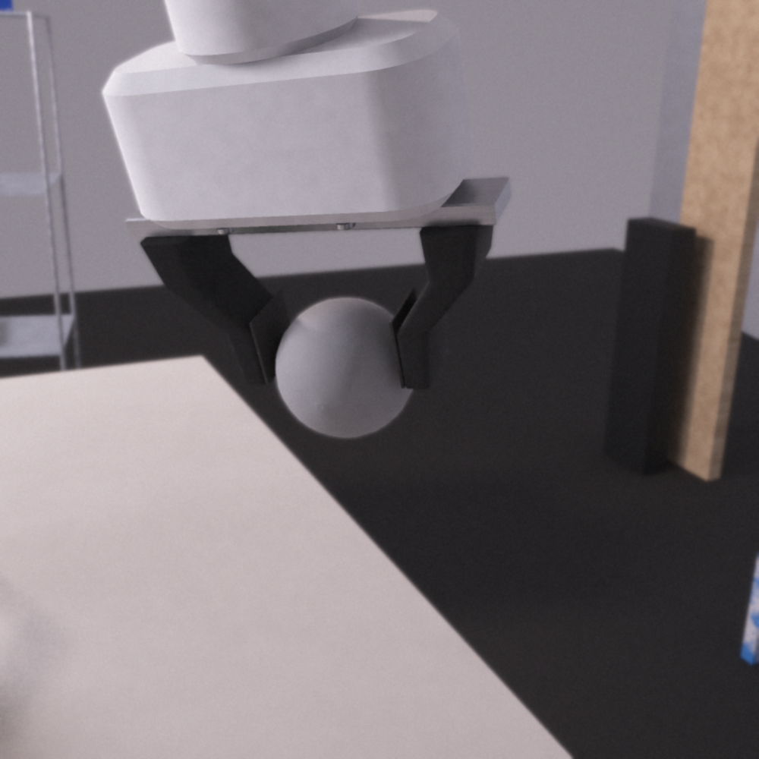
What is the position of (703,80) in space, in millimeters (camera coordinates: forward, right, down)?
(2639, 891, -822)

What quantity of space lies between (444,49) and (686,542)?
2.429 metres

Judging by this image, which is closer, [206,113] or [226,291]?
[206,113]

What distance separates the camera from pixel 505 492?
2.725m

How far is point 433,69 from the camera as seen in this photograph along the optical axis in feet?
0.705

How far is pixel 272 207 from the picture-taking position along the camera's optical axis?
0.775ft

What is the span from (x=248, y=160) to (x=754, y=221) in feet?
8.506

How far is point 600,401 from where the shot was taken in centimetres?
343.9

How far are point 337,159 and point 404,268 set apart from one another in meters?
5.248

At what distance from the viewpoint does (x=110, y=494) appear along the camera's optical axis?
617mm

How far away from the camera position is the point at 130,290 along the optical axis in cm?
483.5

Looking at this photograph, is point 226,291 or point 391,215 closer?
point 391,215

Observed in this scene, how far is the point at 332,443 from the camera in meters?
3.031

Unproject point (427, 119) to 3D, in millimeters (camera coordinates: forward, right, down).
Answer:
(218, 11, -59)

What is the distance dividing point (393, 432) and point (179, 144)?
9.535 ft

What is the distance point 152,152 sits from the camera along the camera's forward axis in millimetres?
239
